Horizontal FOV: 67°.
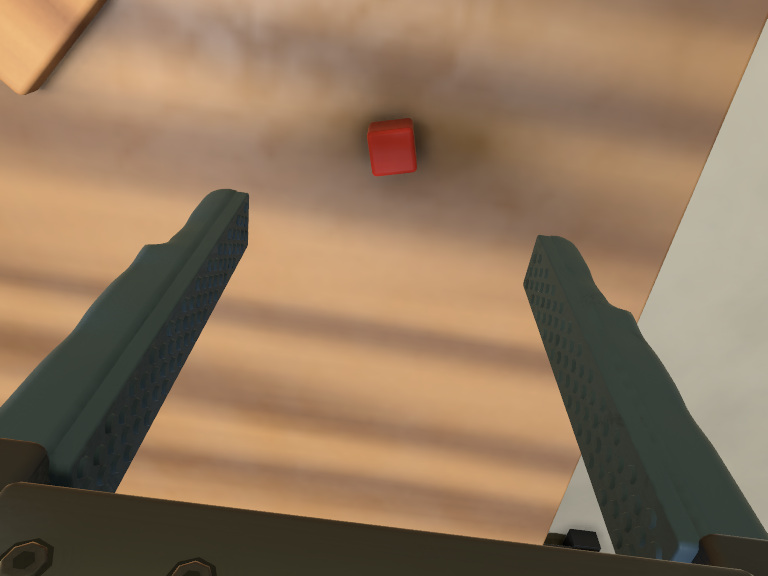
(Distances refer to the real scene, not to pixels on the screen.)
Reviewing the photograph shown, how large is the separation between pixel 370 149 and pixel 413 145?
0.058ft

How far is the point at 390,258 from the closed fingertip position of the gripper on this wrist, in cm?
11.7

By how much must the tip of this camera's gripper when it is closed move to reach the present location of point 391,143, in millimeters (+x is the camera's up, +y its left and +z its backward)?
(45, -1, -69)

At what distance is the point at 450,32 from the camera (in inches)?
9.19

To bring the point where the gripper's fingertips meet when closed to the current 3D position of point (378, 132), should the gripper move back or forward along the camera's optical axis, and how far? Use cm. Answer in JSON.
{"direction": "forward", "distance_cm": 6.8}

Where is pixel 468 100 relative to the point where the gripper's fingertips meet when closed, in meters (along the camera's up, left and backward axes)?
(0.065, -0.034, -0.079)

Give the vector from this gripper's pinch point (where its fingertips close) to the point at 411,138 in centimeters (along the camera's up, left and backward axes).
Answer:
(4.7, -0.9, -6.8)

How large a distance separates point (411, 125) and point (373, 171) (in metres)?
0.024

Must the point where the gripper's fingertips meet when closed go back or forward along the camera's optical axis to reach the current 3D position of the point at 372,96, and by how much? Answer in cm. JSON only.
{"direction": "forward", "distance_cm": 7.9}

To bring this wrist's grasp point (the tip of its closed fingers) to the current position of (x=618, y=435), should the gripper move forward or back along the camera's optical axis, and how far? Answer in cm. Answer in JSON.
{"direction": "back", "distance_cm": 6.8}

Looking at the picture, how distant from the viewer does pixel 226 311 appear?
0.303m

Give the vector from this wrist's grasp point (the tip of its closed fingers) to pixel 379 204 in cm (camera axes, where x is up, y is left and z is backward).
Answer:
(2.5, 0.4, -10.3)

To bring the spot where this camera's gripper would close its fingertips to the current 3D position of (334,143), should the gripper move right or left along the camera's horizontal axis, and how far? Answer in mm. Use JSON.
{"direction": "left", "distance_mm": 24}

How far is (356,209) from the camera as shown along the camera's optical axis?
27.2cm

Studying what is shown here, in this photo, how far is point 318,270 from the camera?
289mm

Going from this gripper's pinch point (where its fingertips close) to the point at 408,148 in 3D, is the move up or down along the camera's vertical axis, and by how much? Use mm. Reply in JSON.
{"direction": "up", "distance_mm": 43}

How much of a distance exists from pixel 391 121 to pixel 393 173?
0.90 inches

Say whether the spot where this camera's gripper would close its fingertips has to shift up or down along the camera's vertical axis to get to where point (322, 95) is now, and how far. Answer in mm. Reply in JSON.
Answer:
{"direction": "up", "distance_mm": 68}

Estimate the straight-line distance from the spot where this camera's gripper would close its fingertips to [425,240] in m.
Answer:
0.113

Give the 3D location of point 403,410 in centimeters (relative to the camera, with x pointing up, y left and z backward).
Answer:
(-7.0, -1.1, -33.2)
